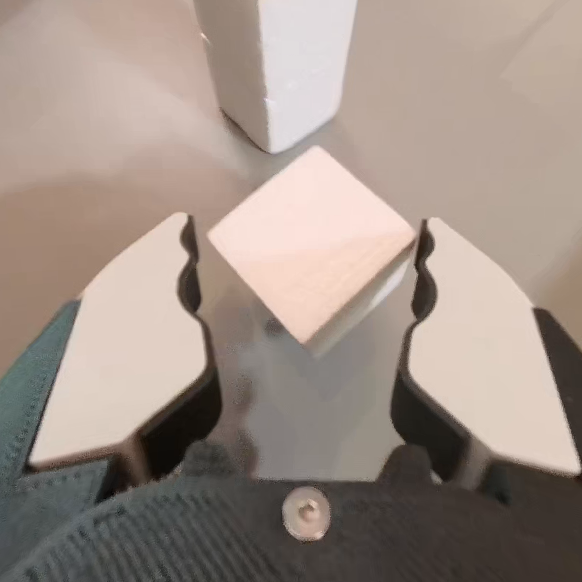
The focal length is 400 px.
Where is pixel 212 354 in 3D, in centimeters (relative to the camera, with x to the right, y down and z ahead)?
(-1.5, 1.1, 8.0)

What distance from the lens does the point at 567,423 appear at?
0.221 ft

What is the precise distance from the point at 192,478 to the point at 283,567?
18 millimetres

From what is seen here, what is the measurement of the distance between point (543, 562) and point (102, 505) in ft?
0.178

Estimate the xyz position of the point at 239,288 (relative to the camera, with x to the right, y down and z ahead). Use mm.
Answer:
(-24, -3, 194)

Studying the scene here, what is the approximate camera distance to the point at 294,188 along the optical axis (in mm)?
127

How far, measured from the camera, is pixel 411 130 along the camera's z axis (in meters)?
0.215

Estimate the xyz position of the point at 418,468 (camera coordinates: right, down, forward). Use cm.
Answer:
(1.9, 2.5, 6.2)

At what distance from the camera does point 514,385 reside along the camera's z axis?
73 mm

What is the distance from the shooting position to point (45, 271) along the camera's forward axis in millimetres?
197

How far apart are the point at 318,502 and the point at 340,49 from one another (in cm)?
17.6

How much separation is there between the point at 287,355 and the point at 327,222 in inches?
3.22

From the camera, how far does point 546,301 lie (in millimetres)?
192

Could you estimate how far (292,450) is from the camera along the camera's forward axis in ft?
0.584

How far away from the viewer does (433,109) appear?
218 millimetres

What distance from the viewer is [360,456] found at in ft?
0.581
